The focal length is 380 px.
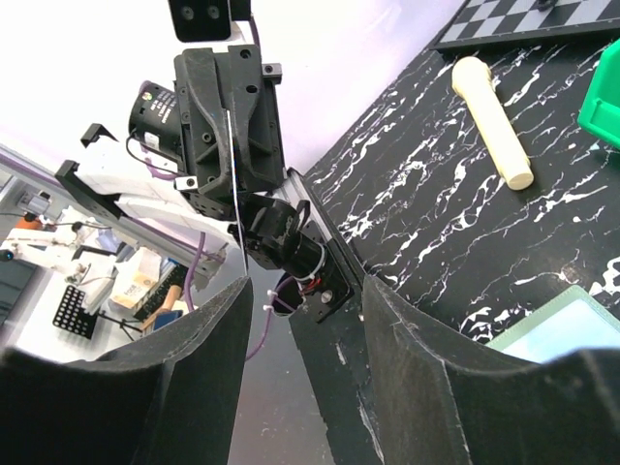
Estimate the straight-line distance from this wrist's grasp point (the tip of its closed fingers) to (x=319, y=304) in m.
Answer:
0.392

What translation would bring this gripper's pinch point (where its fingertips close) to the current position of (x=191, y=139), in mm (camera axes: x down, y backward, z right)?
(-86, -110, -80)

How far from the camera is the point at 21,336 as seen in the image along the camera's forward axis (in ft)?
7.557

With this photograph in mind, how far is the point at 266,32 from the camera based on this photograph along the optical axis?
2.186 ft

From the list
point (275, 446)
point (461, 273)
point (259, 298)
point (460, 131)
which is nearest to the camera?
point (461, 273)

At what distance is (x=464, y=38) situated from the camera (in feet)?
1.927

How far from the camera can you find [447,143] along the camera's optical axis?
521 millimetres

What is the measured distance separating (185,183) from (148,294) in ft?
2.765

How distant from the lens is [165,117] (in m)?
0.327

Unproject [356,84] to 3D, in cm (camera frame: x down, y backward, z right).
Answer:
(-30.3, -75.6, 9.1)

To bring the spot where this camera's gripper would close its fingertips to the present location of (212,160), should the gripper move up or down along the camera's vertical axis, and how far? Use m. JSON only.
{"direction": "up", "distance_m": 0.072}

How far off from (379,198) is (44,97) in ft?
1.916

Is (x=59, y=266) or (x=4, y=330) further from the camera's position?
(x=4, y=330)

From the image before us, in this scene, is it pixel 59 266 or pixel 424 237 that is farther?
pixel 59 266

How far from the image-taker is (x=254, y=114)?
256 mm

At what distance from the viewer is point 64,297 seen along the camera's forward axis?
2681 mm

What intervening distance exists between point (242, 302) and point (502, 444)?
9.2 centimetres

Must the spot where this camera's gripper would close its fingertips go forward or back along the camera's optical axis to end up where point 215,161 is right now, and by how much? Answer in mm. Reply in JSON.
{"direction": "forward", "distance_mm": 110}

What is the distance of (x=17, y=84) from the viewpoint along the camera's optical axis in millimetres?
615

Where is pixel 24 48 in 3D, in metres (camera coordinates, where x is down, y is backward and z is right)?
(-0.294, -0.590, -0.449)

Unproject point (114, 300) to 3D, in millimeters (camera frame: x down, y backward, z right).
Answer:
(175, -1030, -534)

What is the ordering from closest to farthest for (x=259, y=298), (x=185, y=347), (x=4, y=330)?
(x=185, y=347)
(x=259, y=298)
(x=4, y=330)

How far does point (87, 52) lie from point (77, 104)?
0.296 ft

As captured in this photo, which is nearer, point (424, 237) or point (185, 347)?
point (185, 347)

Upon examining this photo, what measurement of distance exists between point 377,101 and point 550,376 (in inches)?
29.33

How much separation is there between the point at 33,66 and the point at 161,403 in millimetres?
752

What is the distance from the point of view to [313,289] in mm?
555
